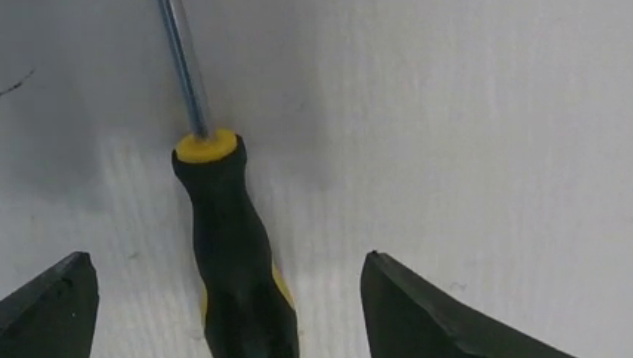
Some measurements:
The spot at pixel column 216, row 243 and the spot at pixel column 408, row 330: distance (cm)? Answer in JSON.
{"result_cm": 6.3}
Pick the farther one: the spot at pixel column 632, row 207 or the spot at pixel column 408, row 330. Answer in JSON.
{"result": "spot at pixel column 632, row 207"}
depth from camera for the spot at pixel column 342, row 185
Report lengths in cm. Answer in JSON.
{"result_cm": 17.3}
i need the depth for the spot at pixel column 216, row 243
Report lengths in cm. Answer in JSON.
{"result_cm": 15.7}
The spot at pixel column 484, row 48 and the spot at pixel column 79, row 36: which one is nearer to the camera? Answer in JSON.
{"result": "spot at pixel column 79, row 36"}
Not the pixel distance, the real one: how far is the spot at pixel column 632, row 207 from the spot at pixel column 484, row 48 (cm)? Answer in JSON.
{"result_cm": 7.7}
